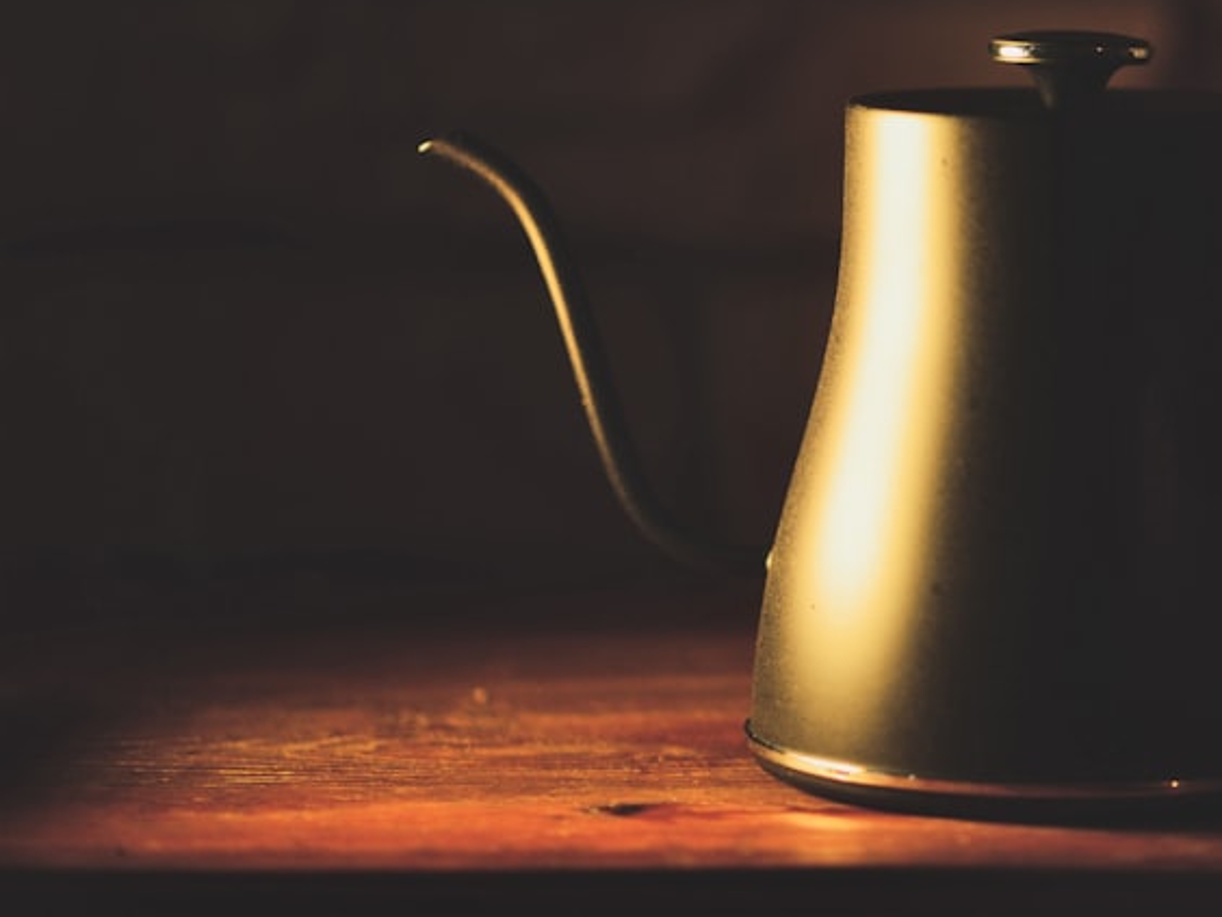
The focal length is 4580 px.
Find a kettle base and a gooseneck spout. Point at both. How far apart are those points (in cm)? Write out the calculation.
Kettle base: pixel (1045, 794), depth: about 105.0 cm
Gooseneck spout: pixel (590, 360), depth: about 113.3 cm
Offset across the image: about 14.9 cm
Depth offset = 113.3 - 105.0 = 8.3 cm
Total distance = sqrt(offset across the image^2 + depth offset^2) = sqrt(14.9^2 + 8.3^2) = 17.1 cm
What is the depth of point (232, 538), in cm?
145.2
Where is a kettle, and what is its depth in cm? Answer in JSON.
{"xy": [1099, 449], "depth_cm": 105.4}
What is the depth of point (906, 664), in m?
1.057
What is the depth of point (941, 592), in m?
1.053
